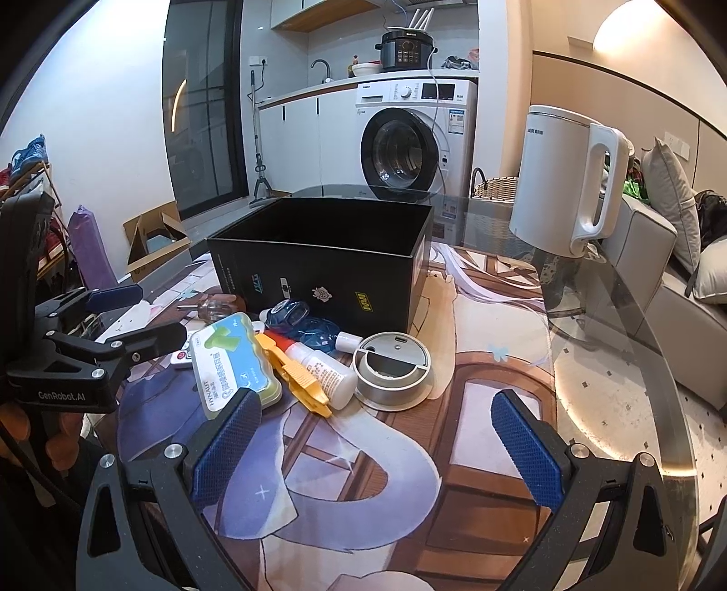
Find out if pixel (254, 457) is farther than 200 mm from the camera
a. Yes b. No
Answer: b
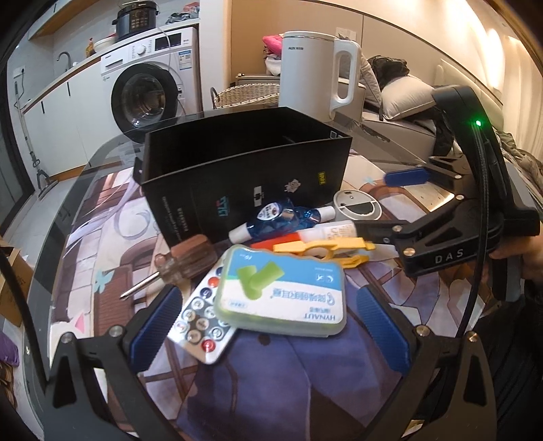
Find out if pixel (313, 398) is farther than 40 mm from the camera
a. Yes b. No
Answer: a
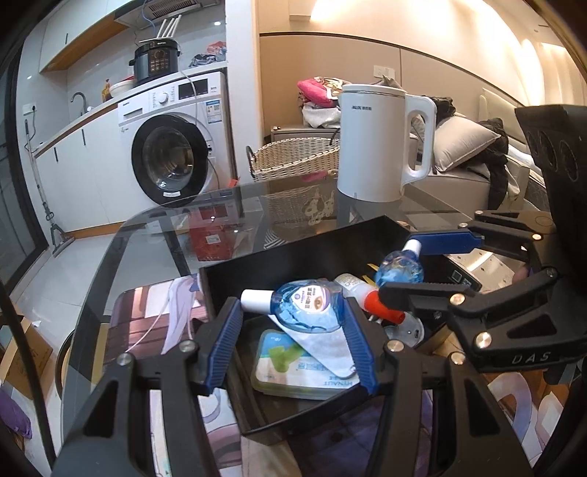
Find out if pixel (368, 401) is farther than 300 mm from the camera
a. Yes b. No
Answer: b
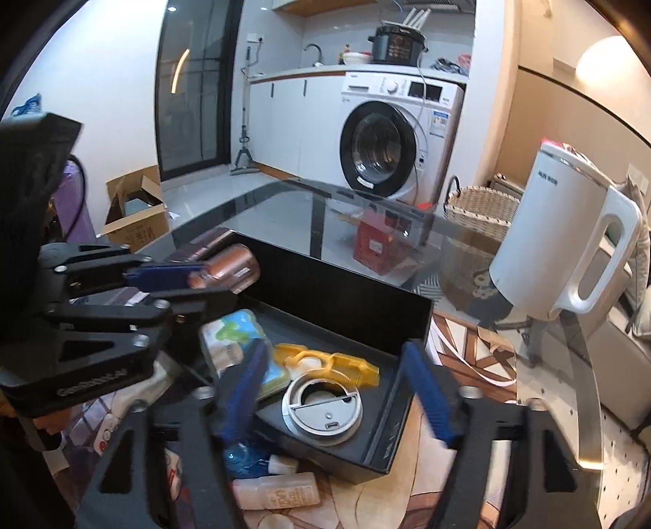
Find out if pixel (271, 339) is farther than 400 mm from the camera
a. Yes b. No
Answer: b
